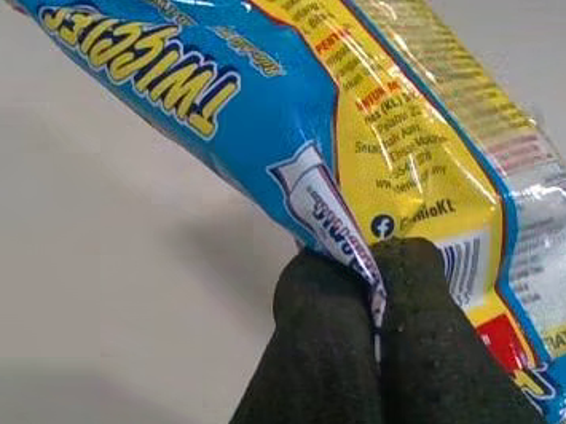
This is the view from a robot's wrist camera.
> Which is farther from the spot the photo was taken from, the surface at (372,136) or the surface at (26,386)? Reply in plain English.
It would be the surface at (26,386).
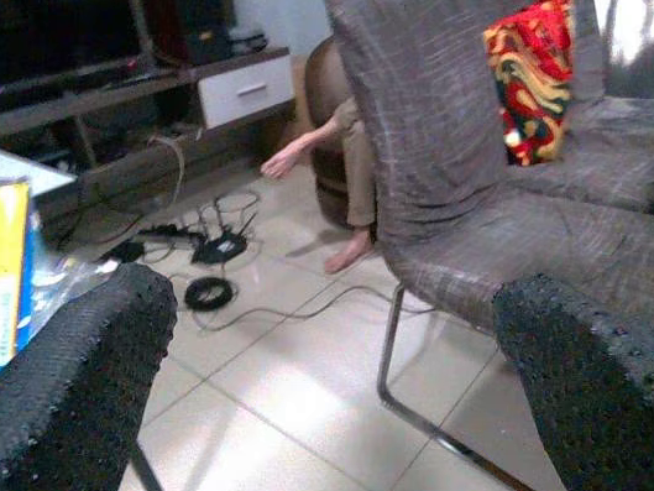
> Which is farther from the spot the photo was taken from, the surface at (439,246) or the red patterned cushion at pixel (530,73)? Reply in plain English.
It would be the red patterned cushion at pixel (530,73).
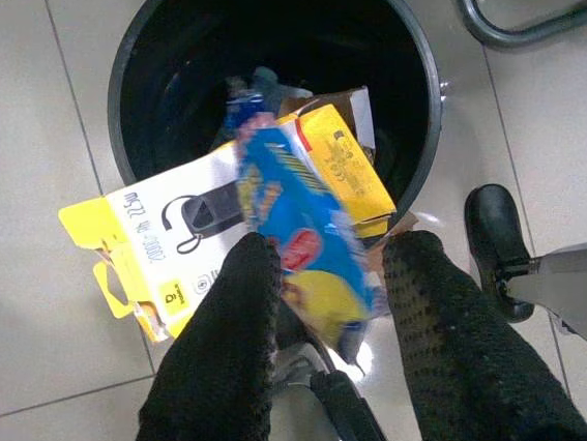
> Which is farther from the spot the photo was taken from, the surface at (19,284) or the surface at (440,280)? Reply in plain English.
It would be the surface at (19,284).
